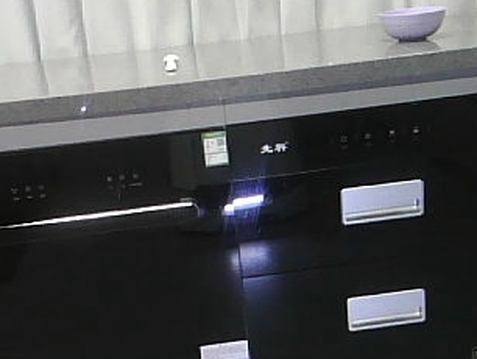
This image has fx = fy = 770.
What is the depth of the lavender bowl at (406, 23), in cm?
154.0
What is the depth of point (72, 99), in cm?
138.1
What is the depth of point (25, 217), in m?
1.449
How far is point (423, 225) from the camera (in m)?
1.547
